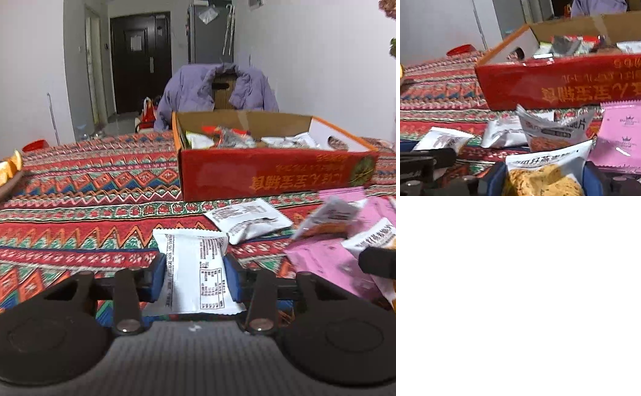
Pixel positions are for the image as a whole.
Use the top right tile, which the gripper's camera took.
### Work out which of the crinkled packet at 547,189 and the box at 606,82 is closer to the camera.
The crinkled packet

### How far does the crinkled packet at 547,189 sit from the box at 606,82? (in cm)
Approx. 19.5 centimeters

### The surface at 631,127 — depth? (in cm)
Approx. 20.1 centimeters

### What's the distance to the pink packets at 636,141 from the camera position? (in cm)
Approx. 18.6 centimeters

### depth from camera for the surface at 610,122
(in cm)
Approx. 21.7 centimeters

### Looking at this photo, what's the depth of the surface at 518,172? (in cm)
Approx. 12.7 centimeters

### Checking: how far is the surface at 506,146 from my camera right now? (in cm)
Approx. 27.9 centimeters

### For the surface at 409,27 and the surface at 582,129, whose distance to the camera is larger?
The surface at 409,27

